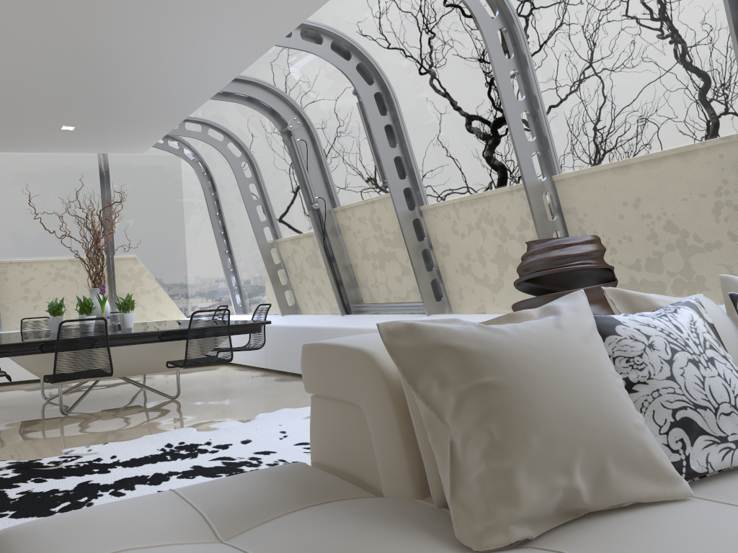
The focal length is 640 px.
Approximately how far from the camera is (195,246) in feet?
32.2

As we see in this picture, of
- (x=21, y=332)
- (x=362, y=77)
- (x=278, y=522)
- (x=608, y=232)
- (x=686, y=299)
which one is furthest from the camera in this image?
(x=21, y=332)

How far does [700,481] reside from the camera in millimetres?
1561

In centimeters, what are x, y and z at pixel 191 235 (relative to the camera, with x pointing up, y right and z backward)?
(63, -270, -973)

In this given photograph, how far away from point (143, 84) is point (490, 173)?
3077 mm

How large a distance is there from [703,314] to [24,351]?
191 inches

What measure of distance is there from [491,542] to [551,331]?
505 millimetres

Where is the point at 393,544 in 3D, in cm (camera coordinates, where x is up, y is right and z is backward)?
(-54, 5, -129)

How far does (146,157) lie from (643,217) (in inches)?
280

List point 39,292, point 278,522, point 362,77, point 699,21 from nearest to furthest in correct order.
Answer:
1. point 278,522
2. point 699,21
3. point 362,77
4. point 39,292

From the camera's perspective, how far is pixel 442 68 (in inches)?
204

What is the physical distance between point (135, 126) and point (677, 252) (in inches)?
215

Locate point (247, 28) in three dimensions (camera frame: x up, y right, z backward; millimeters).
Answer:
(1758, -860, -4525)

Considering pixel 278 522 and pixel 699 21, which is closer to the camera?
pixel 278 522

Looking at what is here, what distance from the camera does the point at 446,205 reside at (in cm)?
559

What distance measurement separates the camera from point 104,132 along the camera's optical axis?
702 centimetres

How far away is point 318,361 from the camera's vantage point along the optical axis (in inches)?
77.4

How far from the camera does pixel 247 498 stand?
163 centimetres

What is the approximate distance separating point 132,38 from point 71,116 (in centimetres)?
217

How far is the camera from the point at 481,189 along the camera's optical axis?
5280 mm

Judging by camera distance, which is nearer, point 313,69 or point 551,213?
point 551,213

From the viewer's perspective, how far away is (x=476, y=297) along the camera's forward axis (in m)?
5.68

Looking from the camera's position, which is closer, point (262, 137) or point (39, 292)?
point (262, 137)
